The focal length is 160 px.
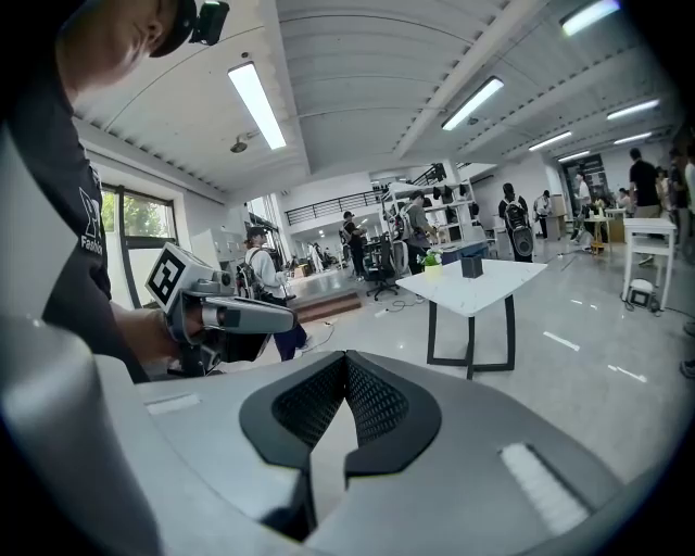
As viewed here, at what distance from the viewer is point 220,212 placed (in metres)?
2.783

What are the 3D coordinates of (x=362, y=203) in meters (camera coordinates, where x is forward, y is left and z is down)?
(4.789, -0.439, -2.106)

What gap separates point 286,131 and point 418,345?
10.125 feet

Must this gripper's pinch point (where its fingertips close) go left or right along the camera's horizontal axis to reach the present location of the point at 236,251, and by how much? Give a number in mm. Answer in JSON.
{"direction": "left", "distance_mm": 1859}

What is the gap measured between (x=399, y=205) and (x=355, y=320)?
2.181 m

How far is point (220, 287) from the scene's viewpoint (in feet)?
0.646

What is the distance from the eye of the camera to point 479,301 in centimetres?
54.7

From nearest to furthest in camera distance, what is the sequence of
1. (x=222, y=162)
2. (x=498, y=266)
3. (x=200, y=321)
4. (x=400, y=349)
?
(x=200, y=321), (x=498, y=266), (x=400, y=349), (x=222, y=162)

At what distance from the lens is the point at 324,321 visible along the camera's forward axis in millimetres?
2596

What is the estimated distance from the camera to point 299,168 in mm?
2913

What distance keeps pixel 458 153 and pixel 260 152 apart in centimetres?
451.3

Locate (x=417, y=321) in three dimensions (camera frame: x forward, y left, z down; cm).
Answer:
(184.3, -83.9, 59.8)

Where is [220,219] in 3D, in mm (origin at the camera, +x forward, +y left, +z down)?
(2752, 2563, -1062)

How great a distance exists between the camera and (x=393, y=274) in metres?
2.983

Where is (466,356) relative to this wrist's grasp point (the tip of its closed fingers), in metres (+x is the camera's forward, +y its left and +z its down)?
(0.952, -0.955, 0.622)

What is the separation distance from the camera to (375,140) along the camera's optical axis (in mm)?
2533

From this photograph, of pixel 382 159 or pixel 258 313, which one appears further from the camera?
pixel 382 159

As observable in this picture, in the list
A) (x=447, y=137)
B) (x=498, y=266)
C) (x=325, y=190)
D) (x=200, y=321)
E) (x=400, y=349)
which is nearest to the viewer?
(x=200, y=321)

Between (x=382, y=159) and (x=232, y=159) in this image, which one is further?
(x=382, y=159)

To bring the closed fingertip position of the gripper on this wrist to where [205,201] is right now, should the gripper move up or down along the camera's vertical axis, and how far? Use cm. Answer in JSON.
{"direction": "up", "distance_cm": 135.6}

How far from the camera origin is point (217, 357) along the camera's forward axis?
0.547 ft

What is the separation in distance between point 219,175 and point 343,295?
10.526 ft

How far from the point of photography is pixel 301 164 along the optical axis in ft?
9.316

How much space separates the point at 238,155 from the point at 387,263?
3085mm

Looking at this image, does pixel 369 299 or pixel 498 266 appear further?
pixel 369 299

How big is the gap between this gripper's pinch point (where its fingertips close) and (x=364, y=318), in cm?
233.0

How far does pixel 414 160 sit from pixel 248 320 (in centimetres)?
425.4
